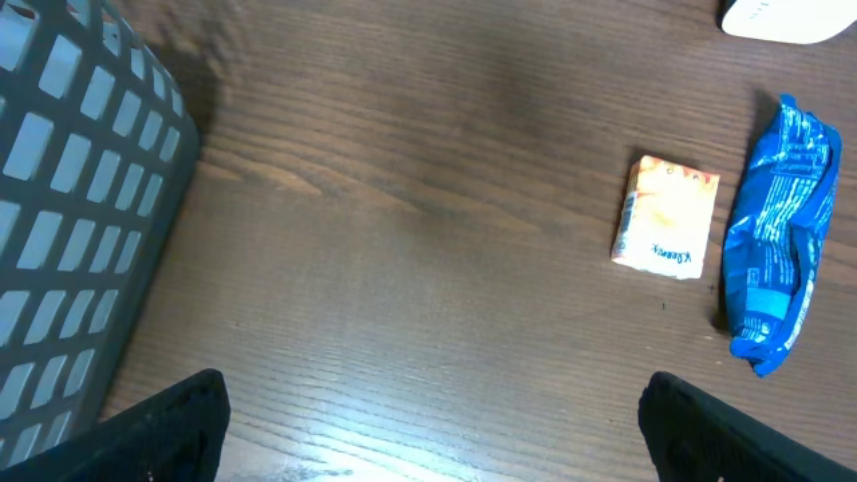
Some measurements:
<question>Sideways adjustment for the blue packet? No need to be exact.</question>
<answer>Right by 0.25 m</answer>
<question>I'd like the distance from the camera to the blue packet. No need to be exact.</question>
<answer>0.30 m</answer>
